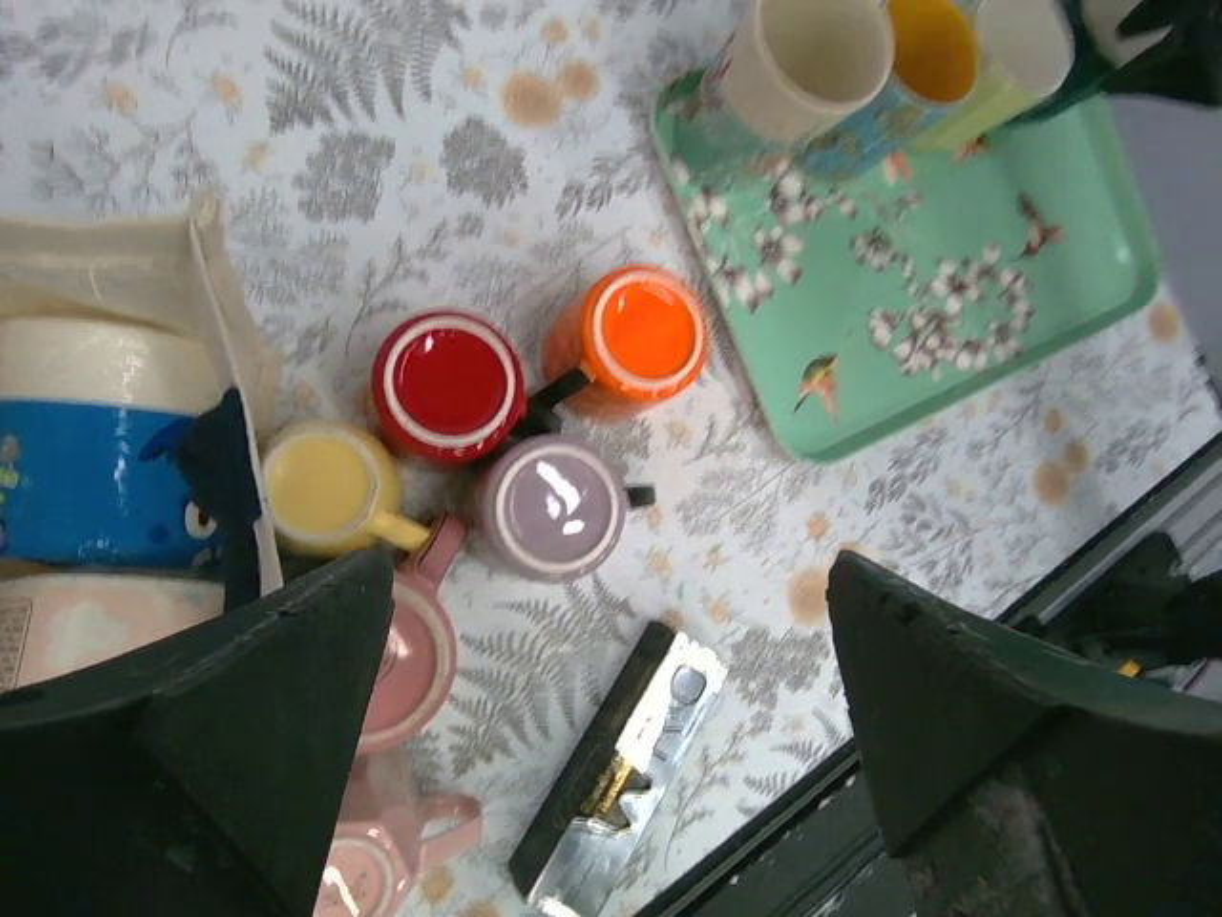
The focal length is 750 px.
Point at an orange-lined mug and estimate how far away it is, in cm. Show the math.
Position in the image: (634, 335)
Edge pixels: (585, 373), (697, 296)
Apparent span = √((697 − 585)² + (373 − 296)²) = 136 px
Actual span ≈ 8.5 cm
Distance from the camera = focal length × actual span / apparent span = 750 × 8.5 / 136 = 46.9 cm
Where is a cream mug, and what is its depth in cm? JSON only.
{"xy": [333, 478], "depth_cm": 36.2}
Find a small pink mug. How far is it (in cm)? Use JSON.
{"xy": [379, 854], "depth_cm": 34.8}
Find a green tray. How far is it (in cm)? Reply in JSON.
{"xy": [884, 295], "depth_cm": 59.6}
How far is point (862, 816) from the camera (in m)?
0.560
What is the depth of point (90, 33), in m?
0.433
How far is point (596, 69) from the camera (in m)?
0.536
